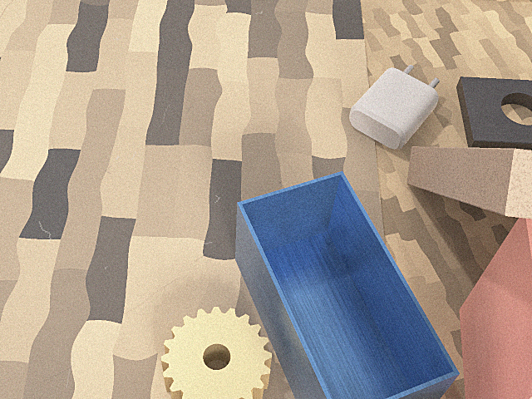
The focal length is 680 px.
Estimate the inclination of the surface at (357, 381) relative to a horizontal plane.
0°.
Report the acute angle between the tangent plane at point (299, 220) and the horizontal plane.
90°.
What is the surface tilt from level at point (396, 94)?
0°.
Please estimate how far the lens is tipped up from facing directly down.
35°.
